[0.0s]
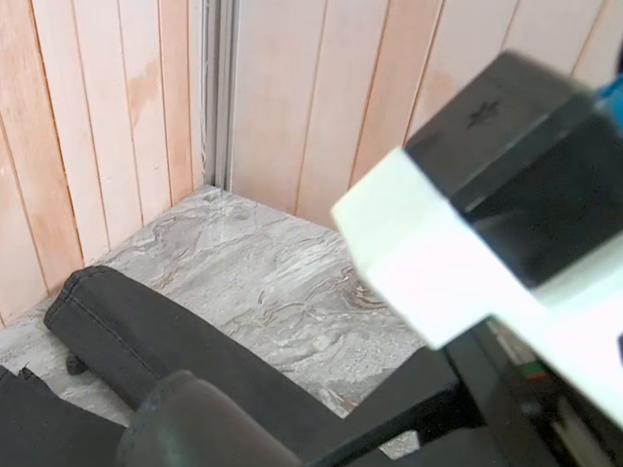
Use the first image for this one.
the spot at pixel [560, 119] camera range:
108 millimeters.
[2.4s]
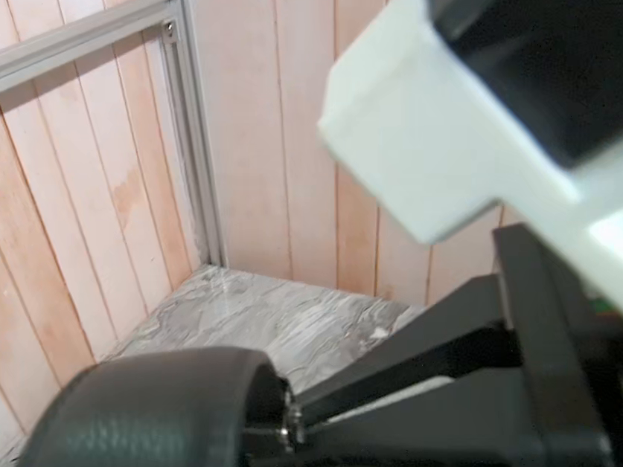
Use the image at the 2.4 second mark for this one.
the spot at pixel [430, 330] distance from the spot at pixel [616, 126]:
79 millimeters.
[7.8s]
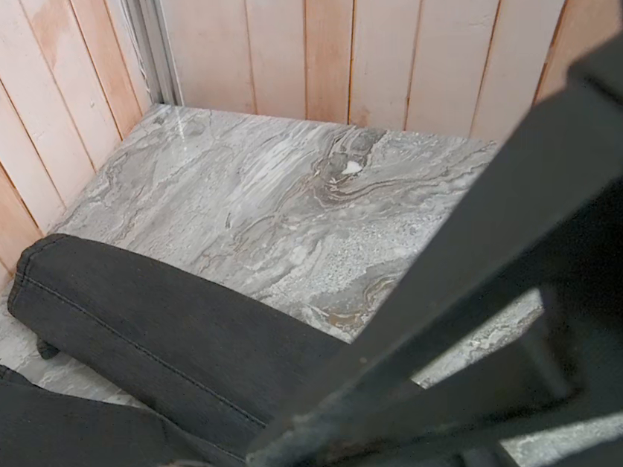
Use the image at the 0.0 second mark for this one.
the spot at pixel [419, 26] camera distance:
641 millimeters.
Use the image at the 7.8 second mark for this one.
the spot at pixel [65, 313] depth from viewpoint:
436 millimeters.
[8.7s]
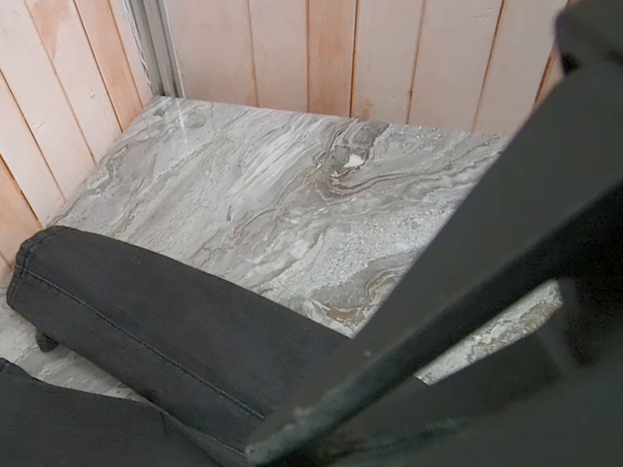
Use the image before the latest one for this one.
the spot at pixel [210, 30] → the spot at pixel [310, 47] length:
130 millimeters.
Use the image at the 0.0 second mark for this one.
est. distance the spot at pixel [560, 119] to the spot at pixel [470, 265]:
26 millimeters.
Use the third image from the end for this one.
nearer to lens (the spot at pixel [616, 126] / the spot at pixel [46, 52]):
The spot at pixel [616, 126].
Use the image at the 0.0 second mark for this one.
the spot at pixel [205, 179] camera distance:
801 millimeters.
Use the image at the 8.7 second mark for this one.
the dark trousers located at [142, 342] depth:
417 millimeters.
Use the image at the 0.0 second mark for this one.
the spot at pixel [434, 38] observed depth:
640 millimeters.
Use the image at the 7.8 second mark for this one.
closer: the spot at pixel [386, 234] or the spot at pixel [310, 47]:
The spot at pixel [386, 234].
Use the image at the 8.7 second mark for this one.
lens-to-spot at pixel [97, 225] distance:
554 millimeters.
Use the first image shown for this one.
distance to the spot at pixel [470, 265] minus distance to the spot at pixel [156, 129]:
-556 millimeters.
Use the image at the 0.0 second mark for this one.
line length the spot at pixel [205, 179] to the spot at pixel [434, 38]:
344 millimeters.
